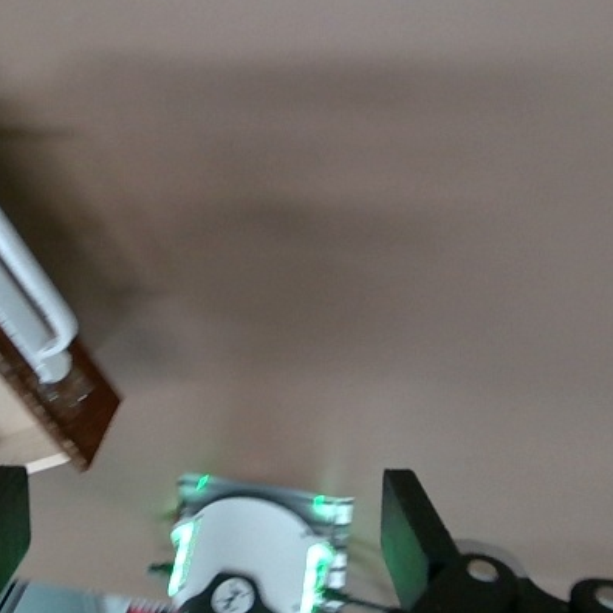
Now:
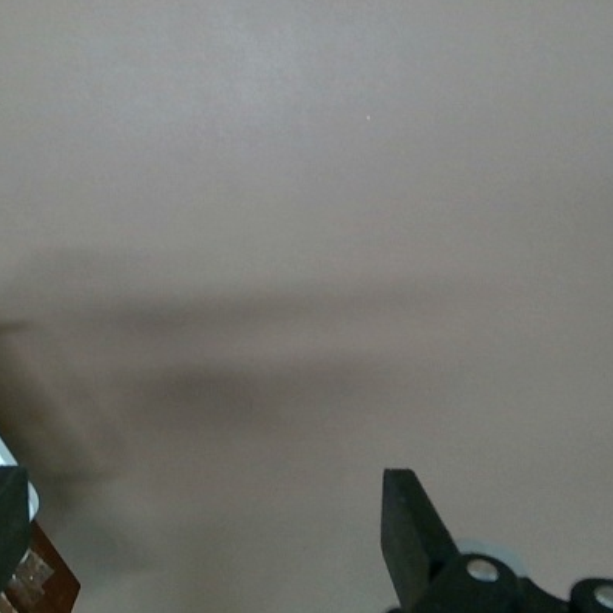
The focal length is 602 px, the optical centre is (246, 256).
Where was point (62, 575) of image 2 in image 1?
[102, 391]
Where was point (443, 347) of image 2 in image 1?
[542, 205]
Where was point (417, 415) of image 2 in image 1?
[493, 274]
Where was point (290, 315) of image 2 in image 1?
[366, 149]
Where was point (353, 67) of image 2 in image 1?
out of view
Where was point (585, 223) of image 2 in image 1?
out of view
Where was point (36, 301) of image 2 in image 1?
[82, 107]
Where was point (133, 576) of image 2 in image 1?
[180, 382]
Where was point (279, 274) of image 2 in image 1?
[359, 100]
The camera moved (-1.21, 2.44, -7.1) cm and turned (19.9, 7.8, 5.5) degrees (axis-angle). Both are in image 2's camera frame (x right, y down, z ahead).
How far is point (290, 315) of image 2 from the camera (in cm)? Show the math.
Match in image 1: (366, 149)
Lens distortion: small
Corrected for the turn = (366, 149) rotated by (-19.9, -7.8, -5.5) degrees = (281, 353)
Parallax in y = 353 - 315 = 38 px
Pixels from centre = 353 - 256 = 97 px
Depth = (focal length · move down - pixels from centre · move ahead) / parallax = (602 · 2.44 - 97 · (-7.1)) / 38 = (1468.88 - (-688.7)) / 38 = 2157.58 / 38 = 56.8 cm
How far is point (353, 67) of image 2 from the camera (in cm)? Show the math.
Match in image 1: out of view, so can't triangulate
Estimated depth ≈ 52.5 cm
